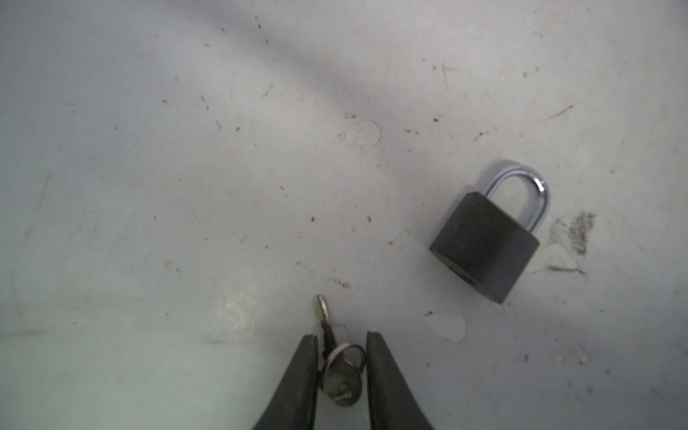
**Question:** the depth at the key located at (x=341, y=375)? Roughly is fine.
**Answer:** 0.09 meters

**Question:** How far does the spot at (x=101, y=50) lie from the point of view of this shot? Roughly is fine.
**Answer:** 0.11 meters

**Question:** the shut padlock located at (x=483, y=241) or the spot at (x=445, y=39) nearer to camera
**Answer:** the shut padlock located at (x=483, y=241)

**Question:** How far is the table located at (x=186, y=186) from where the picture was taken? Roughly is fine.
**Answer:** 0.10 meters

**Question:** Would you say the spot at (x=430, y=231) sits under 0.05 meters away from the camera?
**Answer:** nope

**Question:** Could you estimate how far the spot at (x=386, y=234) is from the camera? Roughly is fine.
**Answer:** 0.10 meters

